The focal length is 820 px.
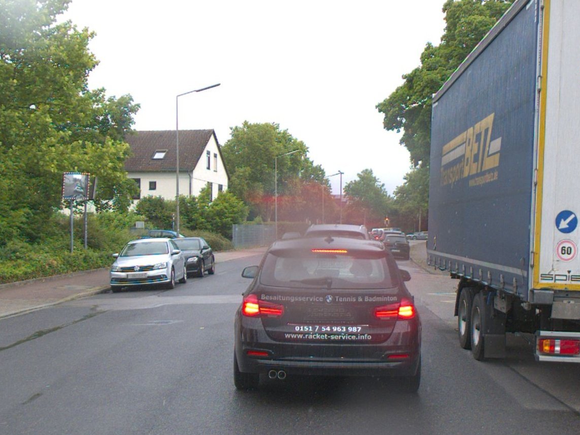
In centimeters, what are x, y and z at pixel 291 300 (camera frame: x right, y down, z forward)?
(1, 68, 702)

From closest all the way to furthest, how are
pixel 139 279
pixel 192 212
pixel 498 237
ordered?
pixel 498 237 → pixel 139 279 → pixel 192 212

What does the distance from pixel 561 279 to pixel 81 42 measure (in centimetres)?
2683

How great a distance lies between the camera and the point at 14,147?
29.2 metres

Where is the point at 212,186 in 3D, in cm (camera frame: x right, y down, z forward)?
(-714, -272, 7614)

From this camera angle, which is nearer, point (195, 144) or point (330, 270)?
point (330, 270)

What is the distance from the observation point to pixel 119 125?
39819 mm

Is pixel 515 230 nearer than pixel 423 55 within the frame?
Yes

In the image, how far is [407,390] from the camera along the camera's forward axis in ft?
23.0

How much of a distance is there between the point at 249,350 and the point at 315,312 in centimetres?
65

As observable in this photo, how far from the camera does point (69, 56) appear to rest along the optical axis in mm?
30643

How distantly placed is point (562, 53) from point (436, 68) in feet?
103

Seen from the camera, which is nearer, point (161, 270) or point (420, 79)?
point (161, 270)

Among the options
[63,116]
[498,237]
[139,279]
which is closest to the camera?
[498,237]

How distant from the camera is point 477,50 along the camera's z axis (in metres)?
10.5

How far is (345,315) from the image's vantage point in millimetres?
7027

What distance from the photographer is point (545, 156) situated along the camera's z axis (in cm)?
722

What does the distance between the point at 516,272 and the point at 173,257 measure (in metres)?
17.3

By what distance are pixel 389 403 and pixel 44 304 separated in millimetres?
13617

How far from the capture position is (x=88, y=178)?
1177 inches

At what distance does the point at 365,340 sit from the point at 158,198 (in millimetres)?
56113

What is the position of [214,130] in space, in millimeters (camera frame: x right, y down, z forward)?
(-6936, -7613, 75668)

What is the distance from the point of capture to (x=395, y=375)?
6.99 metres
